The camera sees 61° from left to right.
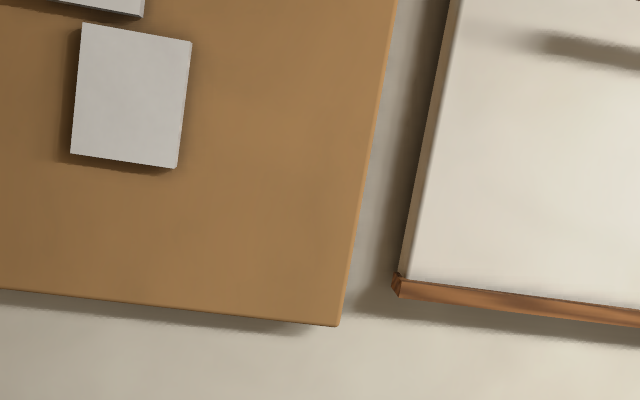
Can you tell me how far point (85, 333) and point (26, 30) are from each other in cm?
54.0

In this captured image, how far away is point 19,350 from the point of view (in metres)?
1.01

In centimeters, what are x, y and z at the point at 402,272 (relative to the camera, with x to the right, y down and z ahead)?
(15.1, 13.3, 99.9)

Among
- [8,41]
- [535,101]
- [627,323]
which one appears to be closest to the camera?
[8,41]

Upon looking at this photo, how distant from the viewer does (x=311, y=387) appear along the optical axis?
3.565 ft

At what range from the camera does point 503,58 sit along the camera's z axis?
932 millimetres

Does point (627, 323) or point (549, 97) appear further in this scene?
point (627, 323)

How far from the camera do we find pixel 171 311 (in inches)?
40.50

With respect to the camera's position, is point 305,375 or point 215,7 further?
point 305,375

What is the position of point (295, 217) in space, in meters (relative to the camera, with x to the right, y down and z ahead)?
(-0.042, 0.030, 0.941)

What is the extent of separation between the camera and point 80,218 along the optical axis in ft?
2.96

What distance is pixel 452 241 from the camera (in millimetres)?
980

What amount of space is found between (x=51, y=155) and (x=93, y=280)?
218 mm

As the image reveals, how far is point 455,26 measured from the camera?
3.010ft

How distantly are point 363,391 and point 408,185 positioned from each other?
0.43 meters

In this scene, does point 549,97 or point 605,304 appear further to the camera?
point 605,304

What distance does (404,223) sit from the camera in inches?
41.27

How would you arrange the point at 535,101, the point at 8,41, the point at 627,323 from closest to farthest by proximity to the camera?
the point at 8,41, the point at 535,101, the point at 627,323

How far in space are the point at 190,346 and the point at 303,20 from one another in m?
0.63

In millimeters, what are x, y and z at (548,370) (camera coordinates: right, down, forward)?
(476, 355, 1138)

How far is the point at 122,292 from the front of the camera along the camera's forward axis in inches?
36.67

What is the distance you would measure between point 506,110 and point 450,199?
0.18 m

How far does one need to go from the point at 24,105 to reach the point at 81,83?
108mm
